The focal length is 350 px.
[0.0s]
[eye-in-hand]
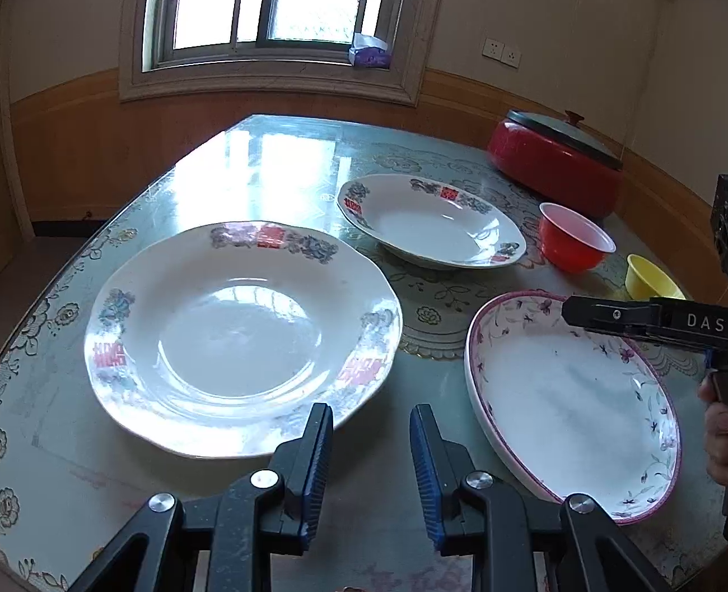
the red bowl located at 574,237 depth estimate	34.6 cm
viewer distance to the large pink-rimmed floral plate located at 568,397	21.7 cm
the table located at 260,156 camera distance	50.5 cm
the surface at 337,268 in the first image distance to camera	25.2 cm
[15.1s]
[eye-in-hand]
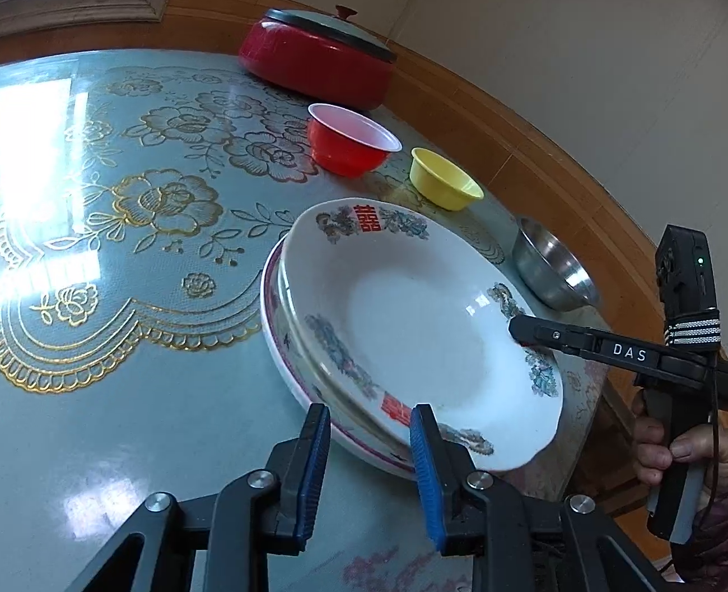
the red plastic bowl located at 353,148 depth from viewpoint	34.4 cm
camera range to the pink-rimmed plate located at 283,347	14.1 cm
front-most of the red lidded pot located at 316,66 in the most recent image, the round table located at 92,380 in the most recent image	The round table
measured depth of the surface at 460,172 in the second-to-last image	61.6 cm
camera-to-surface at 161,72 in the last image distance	41.7 cm
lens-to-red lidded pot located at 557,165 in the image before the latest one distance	56.7 cm
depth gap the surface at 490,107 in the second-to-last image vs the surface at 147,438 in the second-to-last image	115.3 cm
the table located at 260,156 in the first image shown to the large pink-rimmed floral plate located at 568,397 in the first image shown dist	52.4 cm
